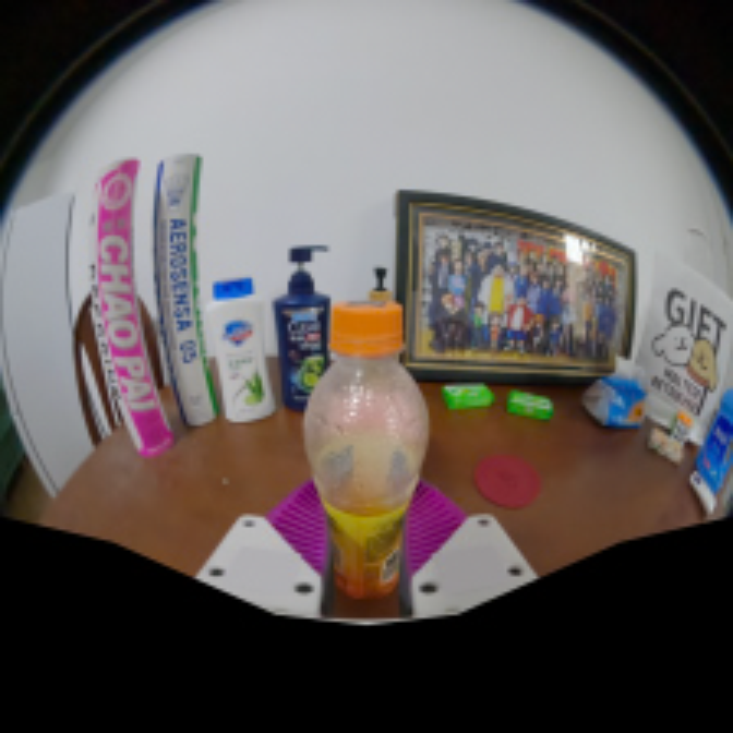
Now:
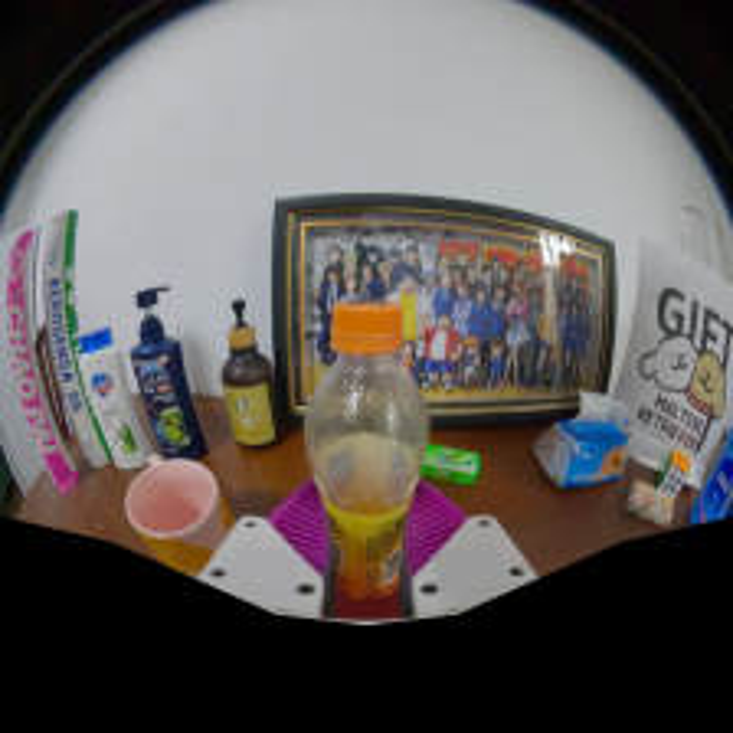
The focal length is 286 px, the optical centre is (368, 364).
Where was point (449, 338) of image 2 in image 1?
[525, 314]
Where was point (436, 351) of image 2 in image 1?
[515, 323]
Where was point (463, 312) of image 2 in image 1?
[533, 295]
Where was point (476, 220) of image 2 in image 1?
[543, 228]
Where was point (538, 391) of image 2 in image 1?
[580, 360]
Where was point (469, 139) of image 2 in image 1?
[535, 160]
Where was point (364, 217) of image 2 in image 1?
[465, 215]
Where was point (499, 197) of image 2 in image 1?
[555, 210]
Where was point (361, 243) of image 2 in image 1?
[463, 235]
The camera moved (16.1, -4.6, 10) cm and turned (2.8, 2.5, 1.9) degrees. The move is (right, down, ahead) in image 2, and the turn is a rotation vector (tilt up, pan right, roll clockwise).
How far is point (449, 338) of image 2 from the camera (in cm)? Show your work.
Same point in image 1: (525, 314)
Lens distortion: too large to triangulate
Depth by eye ≈ 41.5 cm
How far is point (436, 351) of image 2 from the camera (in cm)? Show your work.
Same point in image 1: (515, 323)
Lens distortion: too large to triangulate
Depth by eye ≈ 42.0 cm
